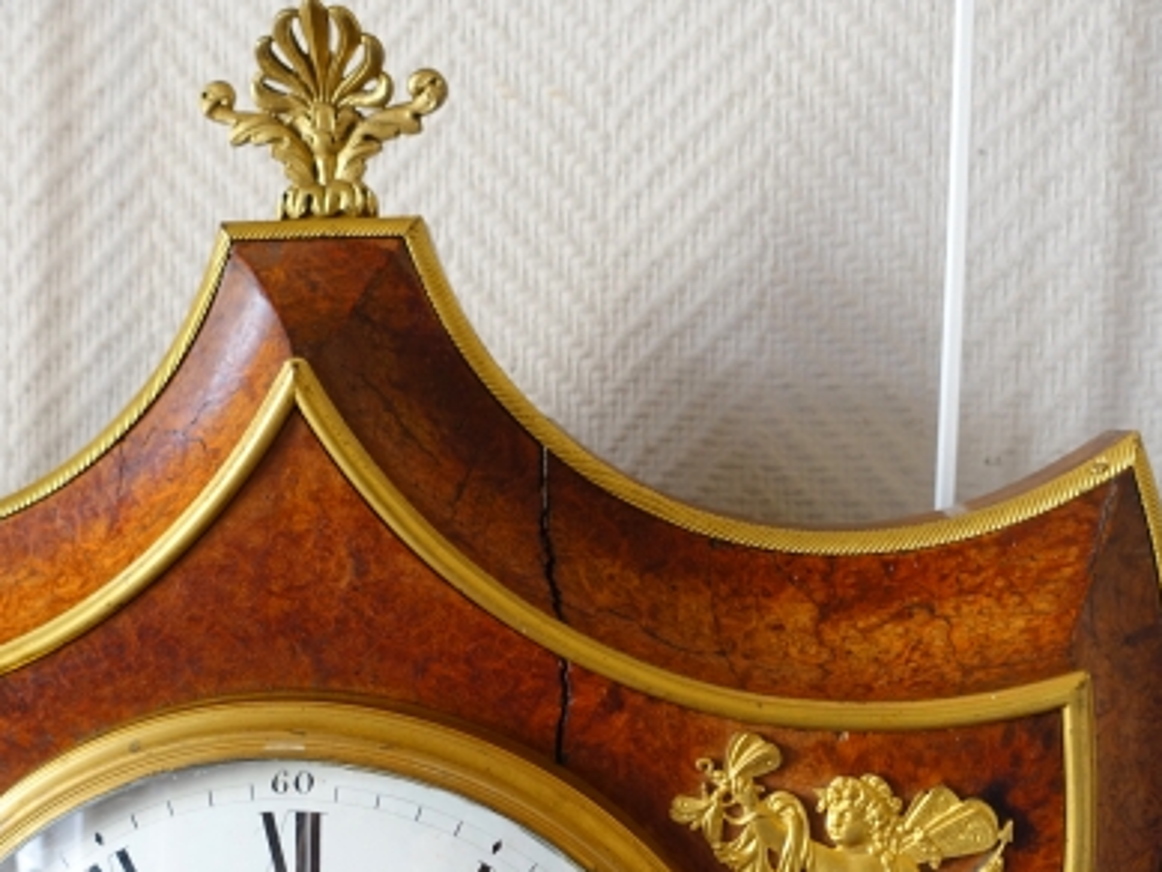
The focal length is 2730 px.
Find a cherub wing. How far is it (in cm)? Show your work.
Location: (948, 828)
Edges: (900, 831), (996, 822)
Size in the image = √((996 − 900)² + (831 − 822)²) = 96 px
Real size ≈ 2.1 cm
Distance = focal length × real size / size in the image = 2730 × 2.1 / 96 = 59.7 cm
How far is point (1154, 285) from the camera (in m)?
0.679
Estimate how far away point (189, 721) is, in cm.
59.7
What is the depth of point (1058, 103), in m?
0.680
